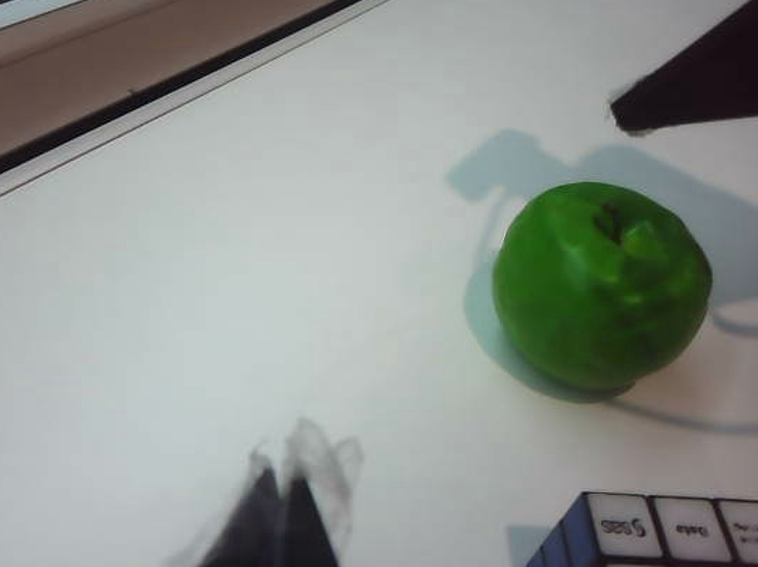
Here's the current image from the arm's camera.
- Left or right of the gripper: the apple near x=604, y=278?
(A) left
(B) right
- B
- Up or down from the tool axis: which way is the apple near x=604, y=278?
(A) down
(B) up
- A
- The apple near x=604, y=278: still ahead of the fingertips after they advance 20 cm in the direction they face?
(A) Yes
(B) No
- B
